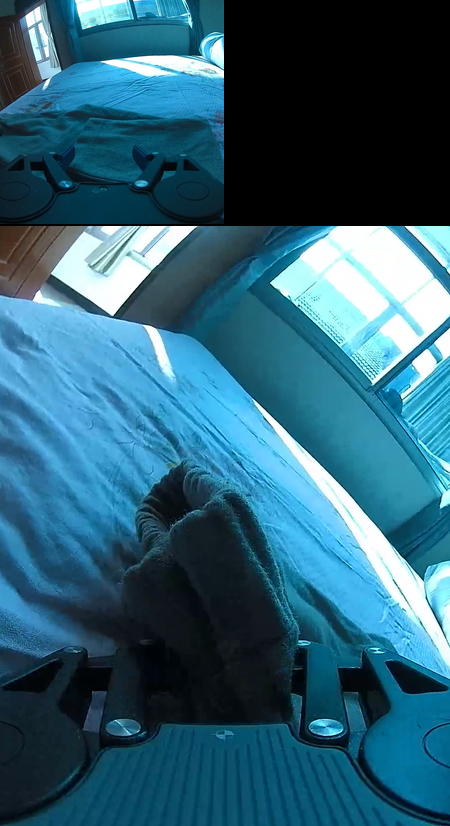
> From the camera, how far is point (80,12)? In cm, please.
150.5 cm.
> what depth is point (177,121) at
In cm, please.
23.6 cm.
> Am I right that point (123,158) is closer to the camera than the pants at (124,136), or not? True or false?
True.
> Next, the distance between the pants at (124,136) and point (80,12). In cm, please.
209.1 cm.
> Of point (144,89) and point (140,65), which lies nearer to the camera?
Point (144,89).
